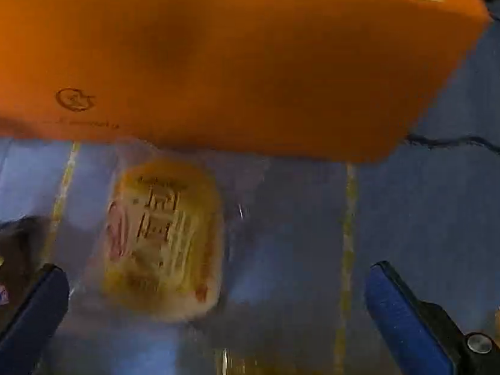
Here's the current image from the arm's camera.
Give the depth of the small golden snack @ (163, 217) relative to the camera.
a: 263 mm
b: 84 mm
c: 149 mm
c
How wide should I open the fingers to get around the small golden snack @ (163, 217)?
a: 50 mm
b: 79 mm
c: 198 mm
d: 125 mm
a
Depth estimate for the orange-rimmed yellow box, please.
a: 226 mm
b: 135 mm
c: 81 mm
b
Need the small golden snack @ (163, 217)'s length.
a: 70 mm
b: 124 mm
a
